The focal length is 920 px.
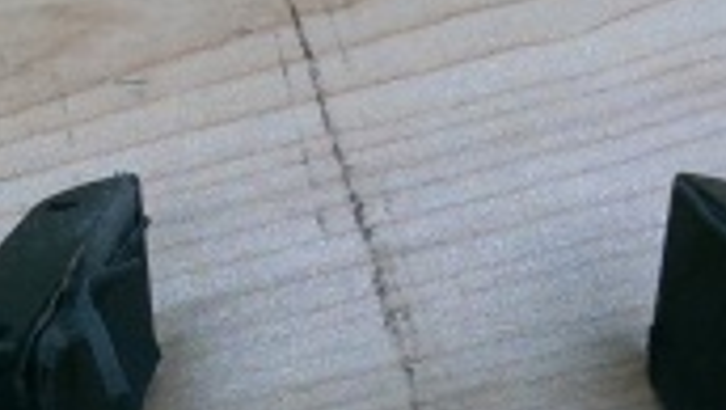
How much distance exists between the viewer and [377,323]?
11.3 centimetres

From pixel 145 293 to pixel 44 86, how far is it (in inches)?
1.94

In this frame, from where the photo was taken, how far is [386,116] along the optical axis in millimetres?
129

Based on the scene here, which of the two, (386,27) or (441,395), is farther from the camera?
(386,27)

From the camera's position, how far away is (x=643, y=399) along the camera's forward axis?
109 millimetres

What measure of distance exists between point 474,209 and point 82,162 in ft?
0.174

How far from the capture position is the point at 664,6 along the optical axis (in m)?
0.140

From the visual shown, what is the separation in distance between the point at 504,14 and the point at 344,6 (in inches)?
0.94

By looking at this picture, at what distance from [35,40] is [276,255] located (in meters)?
0.050

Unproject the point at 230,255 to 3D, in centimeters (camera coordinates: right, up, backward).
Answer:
(-1.7, -0.7, -11.7)

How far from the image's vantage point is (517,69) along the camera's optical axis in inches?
5.26

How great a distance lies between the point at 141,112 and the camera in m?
0.128

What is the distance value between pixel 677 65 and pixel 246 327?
7.3 cm

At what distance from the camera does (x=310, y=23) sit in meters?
0.137

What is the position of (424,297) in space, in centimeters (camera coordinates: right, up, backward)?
(0.8, -1.2, -11.5)

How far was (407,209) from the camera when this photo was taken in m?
0.122

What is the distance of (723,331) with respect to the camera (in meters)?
0.085

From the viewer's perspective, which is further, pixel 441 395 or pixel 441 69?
pixel 441 69

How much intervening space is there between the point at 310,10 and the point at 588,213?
0.051 metres

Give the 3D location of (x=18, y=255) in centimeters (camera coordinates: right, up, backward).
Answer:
(-3.1, -0.5, -8.1)
